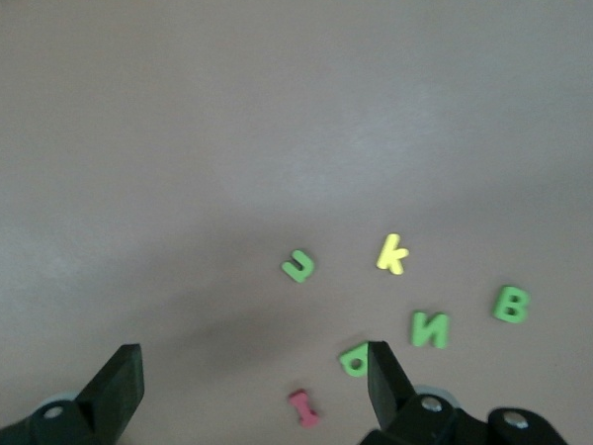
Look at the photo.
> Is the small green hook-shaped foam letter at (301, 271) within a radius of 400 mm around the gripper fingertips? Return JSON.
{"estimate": true}
